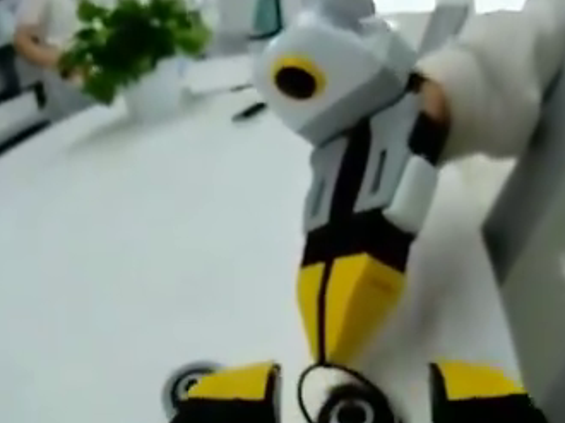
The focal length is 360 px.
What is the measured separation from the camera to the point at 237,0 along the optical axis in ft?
14.25

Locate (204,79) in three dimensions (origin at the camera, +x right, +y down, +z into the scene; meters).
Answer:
(-0.277, -0.439, 1.165)

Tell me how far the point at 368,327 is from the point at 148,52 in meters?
0.72

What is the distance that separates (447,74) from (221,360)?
0.22 meters

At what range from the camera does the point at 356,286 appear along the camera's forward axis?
142 mm

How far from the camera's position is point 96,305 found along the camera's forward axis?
0.849 ft

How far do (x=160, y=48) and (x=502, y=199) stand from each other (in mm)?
696

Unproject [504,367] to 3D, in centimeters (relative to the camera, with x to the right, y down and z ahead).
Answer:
(11.6, 8.8, 15.8)

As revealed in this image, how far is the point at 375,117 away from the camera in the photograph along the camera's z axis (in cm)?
18.3

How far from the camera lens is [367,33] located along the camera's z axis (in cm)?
16.2

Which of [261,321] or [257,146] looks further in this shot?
[257,146]

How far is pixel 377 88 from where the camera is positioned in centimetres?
16.9

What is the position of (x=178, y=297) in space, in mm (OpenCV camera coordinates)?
(-78, 63, 258)

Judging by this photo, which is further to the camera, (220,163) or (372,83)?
(220,163)

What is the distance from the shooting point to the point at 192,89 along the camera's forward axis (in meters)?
1.01

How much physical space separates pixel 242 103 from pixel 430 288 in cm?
63.3

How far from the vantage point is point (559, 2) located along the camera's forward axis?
7.44 inches

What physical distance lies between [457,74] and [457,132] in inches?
1.50

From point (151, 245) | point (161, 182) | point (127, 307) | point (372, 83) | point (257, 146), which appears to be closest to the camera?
point (372, 83)

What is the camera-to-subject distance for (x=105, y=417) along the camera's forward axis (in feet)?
0.56

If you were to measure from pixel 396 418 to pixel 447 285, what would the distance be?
11.4cm

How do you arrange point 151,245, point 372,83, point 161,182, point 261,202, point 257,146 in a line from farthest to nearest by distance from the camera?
1. point 257,146
2. point 161,182
3. point 261,202
4. point 151,245
5. point 372,83
